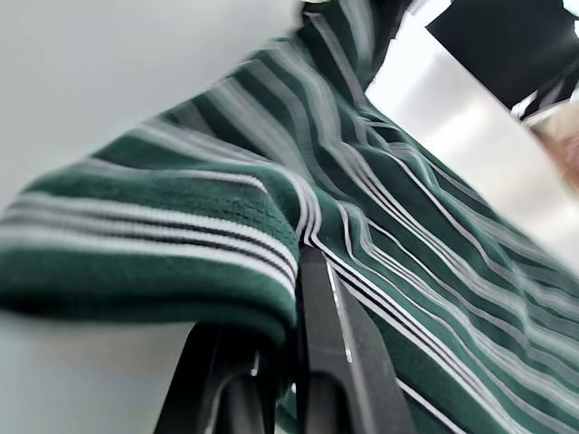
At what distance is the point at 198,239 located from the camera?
64mm

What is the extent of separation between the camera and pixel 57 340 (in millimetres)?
94

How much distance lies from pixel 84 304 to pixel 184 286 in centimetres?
3.1

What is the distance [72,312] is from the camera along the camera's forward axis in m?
0.08

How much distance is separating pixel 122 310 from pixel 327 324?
51 millimetres

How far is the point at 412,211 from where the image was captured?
18.7cm

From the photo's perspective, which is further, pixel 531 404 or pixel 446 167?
pixel 446 167

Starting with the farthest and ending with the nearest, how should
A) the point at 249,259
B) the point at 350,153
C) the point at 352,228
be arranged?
the point at 350,153
the point at 352,228
the point at 249,259

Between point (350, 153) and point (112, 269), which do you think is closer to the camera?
point (112, 269)

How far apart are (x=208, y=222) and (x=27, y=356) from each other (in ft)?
0.27

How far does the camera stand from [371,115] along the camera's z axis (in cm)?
21.7

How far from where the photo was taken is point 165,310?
0.218 ft

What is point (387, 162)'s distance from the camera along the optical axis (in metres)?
0.19

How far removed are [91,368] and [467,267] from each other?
21.3 centimetres

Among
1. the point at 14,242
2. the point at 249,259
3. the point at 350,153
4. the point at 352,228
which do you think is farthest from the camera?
the point at 350,153

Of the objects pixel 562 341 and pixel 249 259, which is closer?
pixel 249 259

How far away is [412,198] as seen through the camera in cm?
19.3

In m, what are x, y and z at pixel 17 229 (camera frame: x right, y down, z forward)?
(-0.088, -0.001, 0.089)

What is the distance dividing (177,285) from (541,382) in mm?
242

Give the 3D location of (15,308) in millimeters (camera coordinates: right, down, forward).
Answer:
(-85, 24, 84)

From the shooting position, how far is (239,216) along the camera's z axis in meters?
0.06

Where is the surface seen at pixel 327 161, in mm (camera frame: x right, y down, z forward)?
(24, -43, 166)
